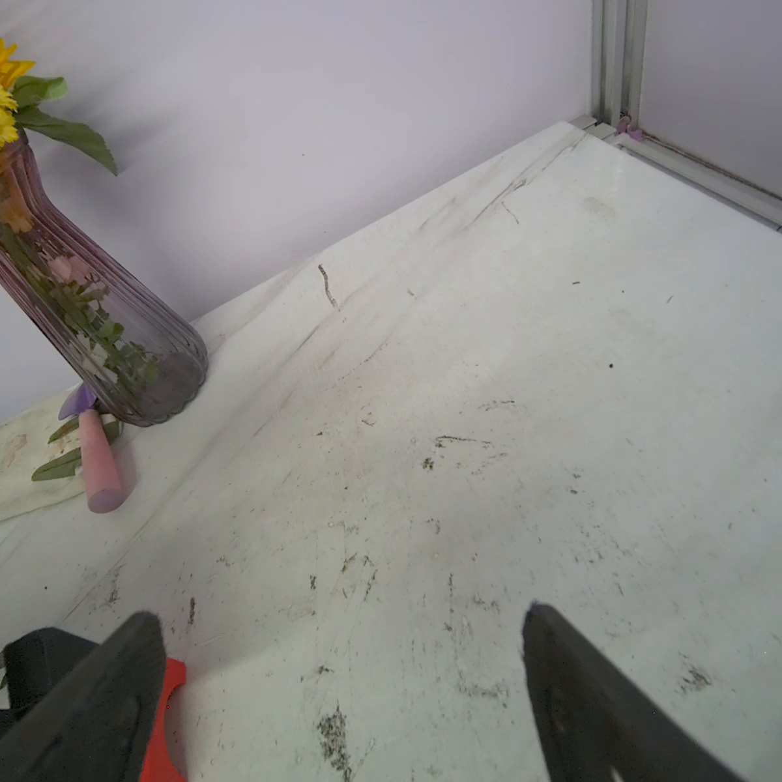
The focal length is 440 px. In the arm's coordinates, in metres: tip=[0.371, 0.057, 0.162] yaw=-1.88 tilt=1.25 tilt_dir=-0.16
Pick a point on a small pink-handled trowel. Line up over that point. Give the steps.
Small pink-handled trowel: at (103, 484)
Going straight down, the gripper lands at: (472, 723)
Error right in the image ~ -0.250 m
Error up in the image ~ 0.155 m
Image right, in the arm's axes = (cos(yaw), sin(yaw)) = (cos(-1.88), sin(-1.88)) = (-0.304, -0.953)
Image up, in the arm's axes = (-sin(yaw), cos(yaw)) = (0.953, -0.304)
Move = error right * image right + error up * image up = -0.250 * (-0.304, -0.953) + 0.155 * (0.953, -0.304) = (0.224, 0.191) m
Target = tip + move = (0.371, 0.057) + (0.224, 0.191) = (0.595, 0.248) m
Length of the move = sqrt(0.224**2 + 0.191**2) = 0.294 m
Lined up to begin with (within 0.02 m)? 0.294 >= 0.02, so no
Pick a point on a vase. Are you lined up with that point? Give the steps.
Vase: at (133, 348)
Going straight down, the gripper lands at: (472, 723)
Error right in the image ~ -0.206 m
Error up in the image ~ 0.235 m
Image right, in the arm's axes = (cos(yaw), sin(yaw)) = (cos(-1.88), sin(-1.88)) = (-0.304, -0.953)
Image up, in the arm's axes = (-sin(yaw), cos(yaw)) = (0.953, -0.304)
Move = error right * image right + error up * image up = -0.206 * (-0.304, -0.953) + 0.235 * (0.953, -0.304) = (0.287, 0.125) m
Target = tip + move = (0.371, 0.057) + (0.287, 0.125) = (0.658, 0.182) m
Length of the move = sqrt(0.287**2 + 0.125**2) = 0.313 m
Lined up (within 0.02 m)? 0.313 >= 0.02, so no
